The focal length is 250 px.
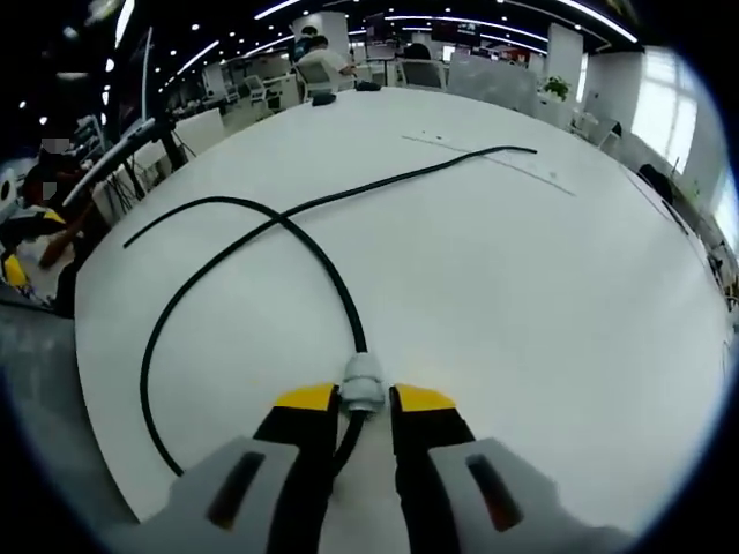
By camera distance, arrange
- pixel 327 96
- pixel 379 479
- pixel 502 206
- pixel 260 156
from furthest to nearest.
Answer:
1. pixel 327 96
2. pixel 260 156
3. pixel 502 206
4. pixel 379 479

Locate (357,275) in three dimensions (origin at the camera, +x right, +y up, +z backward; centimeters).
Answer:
(-0.8, 0.3, -17.3)

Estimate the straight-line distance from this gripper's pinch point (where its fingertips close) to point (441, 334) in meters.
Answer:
0.052

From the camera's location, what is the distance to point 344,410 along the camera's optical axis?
11.6 centimetres

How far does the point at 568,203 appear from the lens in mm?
227

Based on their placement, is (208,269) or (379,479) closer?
(379,479)

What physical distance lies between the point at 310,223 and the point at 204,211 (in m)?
0.165

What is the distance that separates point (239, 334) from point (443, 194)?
22.5cm

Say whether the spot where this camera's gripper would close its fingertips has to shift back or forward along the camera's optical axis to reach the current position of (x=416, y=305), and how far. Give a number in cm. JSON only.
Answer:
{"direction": "forward", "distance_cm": 2.9}

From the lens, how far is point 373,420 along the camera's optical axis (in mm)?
112

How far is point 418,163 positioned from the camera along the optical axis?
10.99 inches

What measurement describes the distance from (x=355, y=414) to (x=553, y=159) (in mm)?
508

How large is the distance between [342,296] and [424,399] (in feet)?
0.284

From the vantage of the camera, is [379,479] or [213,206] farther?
[213,206]

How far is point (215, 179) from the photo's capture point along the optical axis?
0.313 m

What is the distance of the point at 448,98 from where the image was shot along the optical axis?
0.613 metres

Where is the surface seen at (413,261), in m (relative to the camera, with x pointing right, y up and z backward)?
(0.034, 0.013, -0.178)

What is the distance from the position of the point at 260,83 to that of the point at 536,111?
4.331 m

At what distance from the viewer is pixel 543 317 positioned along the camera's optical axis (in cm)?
13.9

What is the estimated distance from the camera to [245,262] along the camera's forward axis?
7.46 inches

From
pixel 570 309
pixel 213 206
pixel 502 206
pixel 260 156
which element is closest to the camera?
pixel 570 309

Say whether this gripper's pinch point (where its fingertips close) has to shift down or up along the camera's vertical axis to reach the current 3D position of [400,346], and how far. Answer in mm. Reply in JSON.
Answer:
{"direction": "up", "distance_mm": 22}

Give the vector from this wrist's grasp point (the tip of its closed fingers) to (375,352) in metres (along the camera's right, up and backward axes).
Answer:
(0.000, 0.019, -0.012)

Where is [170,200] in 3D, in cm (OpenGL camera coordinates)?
(-34.4, 13.6, -30.2)

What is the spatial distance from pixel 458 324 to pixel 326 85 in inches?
100.53

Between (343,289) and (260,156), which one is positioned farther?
(260,156)

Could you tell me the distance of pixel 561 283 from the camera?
0.509 ft
